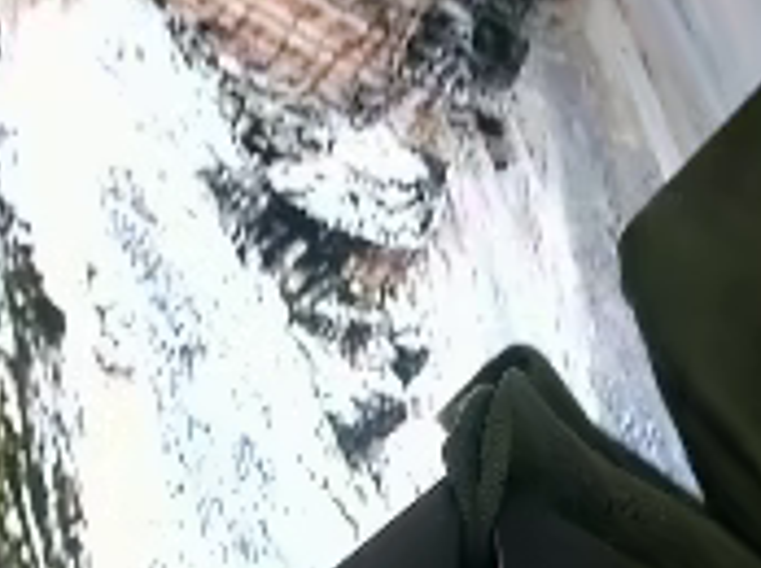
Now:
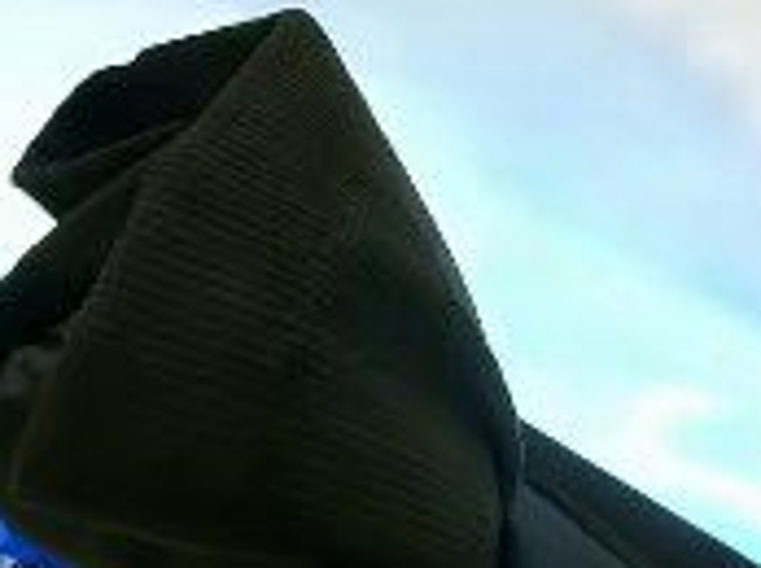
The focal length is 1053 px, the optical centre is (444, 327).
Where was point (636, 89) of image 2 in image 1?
out of view
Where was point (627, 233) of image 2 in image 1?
out of view
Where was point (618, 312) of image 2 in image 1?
out of view
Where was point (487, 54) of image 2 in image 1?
out of view
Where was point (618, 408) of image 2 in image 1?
out of view
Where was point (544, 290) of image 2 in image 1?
out of view
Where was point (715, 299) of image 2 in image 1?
out of view
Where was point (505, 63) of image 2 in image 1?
out of view
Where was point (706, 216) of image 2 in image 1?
out of view
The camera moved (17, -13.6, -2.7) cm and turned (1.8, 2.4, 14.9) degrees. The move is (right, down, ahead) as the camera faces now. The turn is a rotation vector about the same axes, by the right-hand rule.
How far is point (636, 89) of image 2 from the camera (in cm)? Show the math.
Match in image 1: out of view, so can't triangulate
Estimated depth ≈ 63.2 cm
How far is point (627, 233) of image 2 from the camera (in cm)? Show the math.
Match in image 1: out of view, so can't triangulate
Estimated depth ≈ 58.5 cm
